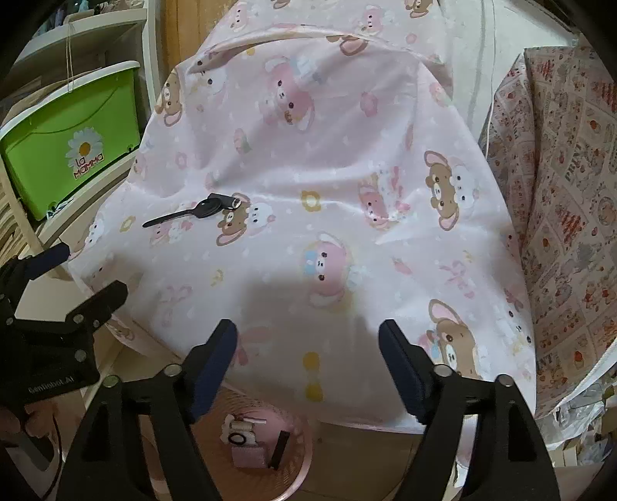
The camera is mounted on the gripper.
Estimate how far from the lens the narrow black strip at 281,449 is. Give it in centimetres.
40 centimetres or so.
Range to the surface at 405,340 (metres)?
It's 0.09 metres away.
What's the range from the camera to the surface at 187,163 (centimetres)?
Around 29 centimetres.
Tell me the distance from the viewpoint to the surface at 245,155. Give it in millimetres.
The surface at 245,155 sits about 259 millimetres away.
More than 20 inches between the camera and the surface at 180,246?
no
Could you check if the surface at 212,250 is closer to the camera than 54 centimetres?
yes
